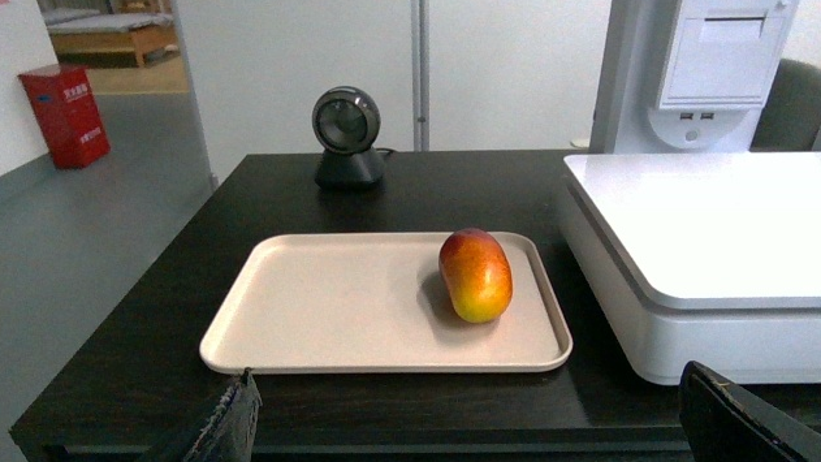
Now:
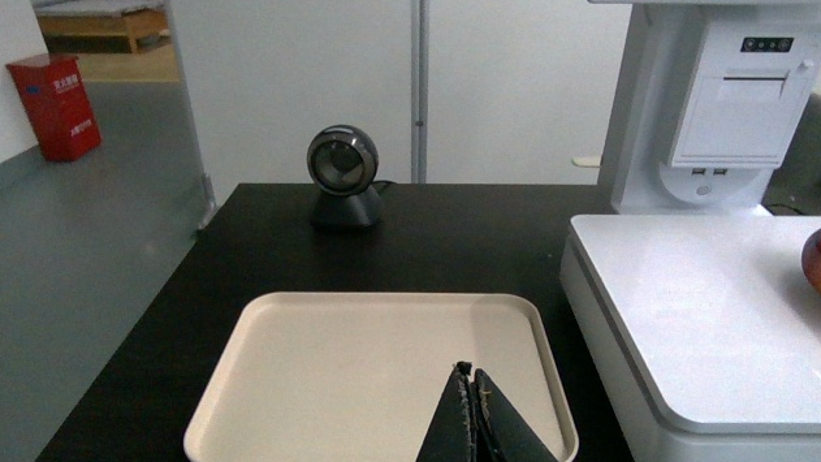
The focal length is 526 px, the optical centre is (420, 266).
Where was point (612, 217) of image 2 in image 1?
[604, 156]
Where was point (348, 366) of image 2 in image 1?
[353, 292]
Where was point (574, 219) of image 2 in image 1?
[567, 158]
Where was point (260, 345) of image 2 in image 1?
[270, 278]
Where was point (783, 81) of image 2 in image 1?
[762, 20]
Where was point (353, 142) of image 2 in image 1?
[356, 101]
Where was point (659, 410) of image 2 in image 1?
[645, 295]
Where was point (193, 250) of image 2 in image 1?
[204, 207]
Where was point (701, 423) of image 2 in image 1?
[685, 299]
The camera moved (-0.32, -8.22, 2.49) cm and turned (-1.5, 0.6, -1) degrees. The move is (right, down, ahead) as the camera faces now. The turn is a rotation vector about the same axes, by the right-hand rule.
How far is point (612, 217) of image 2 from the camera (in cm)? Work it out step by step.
In image 1: (604, 156)
Lens distortion: small
Corrected for the turn = (604, 156) rotated by (1.5, -0.6, 1) degrees = (601, 145)
Disparity in y = 145 - 217 = -72 px
Pixels from centre = 145 - 266 = -121 px
Depth = (focal length * move down - pixels from centre * move ahead) / disparity = (526 * (-8.22) - (-121) * 2.49) / (-72) = (-4323.72 - (-301.29)) / (-72) = -4022.43 / (-72) = 55.9 cm
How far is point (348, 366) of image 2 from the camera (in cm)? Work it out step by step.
In image 1: (353, 292)
Lens distortion: small
Corrected for the turn = (353, 292) rotated by (1.5, -0.6, 1) degrees = (347, 277)
Disparity in y = 277 - 366 = -89 px
Pixels from centre = 277 - 266 = 11 px
Depth = (focal length * move down - pixels from centre * move ahead) / disparity = (526 * (-8.22) - 11 * 2.49) / (-89) = (-4323.72 - 27.39) / (-89) = -4351.11 / (-89) = 48.9 cm
